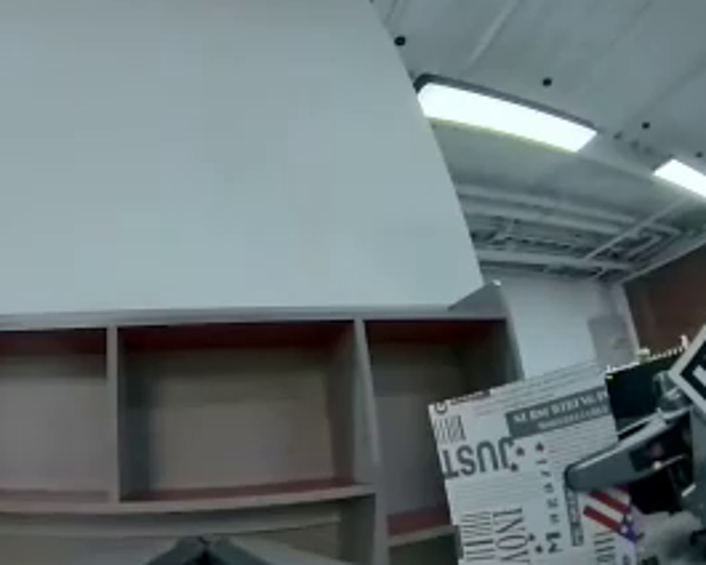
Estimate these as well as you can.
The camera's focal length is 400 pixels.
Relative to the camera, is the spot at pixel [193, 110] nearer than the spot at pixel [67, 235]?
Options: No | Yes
No
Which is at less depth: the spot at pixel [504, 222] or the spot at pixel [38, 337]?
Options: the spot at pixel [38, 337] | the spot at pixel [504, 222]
the spot at pixel [38, 337]
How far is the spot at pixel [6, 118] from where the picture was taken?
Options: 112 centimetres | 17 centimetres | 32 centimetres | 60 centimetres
60 centimetres
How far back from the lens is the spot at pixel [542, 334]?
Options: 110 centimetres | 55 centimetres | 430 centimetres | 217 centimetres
430 centimetres
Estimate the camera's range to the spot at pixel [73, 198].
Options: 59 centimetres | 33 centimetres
59 centimetres
